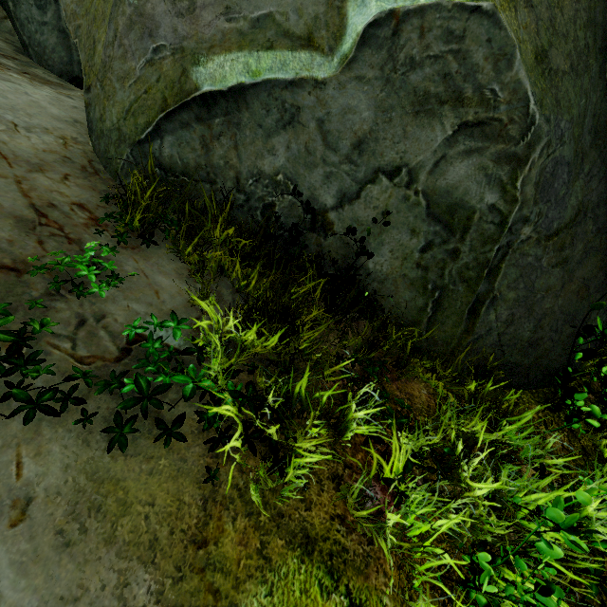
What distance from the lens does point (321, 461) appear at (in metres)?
1.84

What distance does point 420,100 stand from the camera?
2303 millimetres

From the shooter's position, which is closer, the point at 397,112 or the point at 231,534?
the point at 231,534

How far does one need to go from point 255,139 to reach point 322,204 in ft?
2.69

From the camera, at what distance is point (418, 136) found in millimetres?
2430

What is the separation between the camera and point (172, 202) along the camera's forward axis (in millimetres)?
2660

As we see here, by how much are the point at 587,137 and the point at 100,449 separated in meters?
4.25

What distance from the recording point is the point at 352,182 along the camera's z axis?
105 inches

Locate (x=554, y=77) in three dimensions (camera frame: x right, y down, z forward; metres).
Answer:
(1.87, -1.68, 2.26)

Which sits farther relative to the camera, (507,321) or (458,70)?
(507,321)

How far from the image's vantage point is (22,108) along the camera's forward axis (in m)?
2.78

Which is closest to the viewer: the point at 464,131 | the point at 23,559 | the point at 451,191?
the point at 23,559

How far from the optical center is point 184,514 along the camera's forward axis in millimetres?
1435

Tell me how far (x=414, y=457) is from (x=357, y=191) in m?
2.13

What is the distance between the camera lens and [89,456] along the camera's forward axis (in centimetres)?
143

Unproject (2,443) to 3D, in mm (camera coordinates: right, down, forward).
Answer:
(-1331, 618, 1342)

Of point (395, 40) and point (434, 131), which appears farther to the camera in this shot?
point (434, 131)

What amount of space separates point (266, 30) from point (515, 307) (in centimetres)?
313

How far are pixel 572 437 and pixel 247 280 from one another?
299 centimetres

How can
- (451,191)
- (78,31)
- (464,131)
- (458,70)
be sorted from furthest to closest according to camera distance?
(78,31) > (451,191) > (464,131) > (458,70)

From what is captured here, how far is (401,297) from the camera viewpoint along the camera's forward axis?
2771mm

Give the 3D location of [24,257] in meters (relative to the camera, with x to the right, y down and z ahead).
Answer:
(-1.73, -0.29, 1.88)

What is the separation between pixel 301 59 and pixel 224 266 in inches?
67.9
